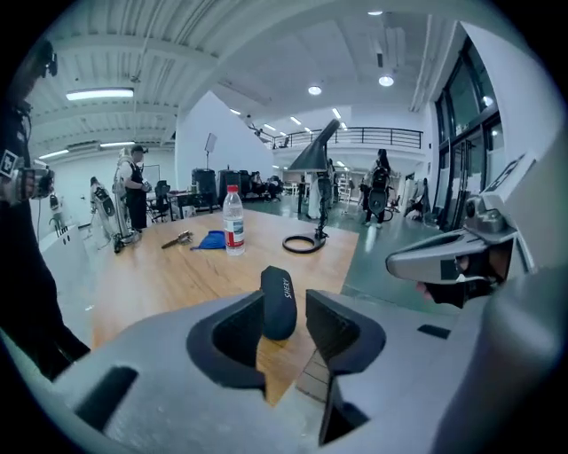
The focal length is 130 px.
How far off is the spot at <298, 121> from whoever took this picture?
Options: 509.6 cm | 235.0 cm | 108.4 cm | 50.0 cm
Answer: 509.6 cm
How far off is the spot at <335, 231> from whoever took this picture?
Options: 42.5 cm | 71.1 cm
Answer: 71.1 cm
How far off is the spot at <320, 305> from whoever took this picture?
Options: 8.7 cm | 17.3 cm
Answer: 8.7 cm
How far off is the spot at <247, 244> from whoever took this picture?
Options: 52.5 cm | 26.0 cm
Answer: 52.5 cm
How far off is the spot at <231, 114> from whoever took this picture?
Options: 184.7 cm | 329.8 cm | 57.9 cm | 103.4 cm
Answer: 329.8 cm
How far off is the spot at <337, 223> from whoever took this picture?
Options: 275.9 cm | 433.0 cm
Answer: 275.9 cm
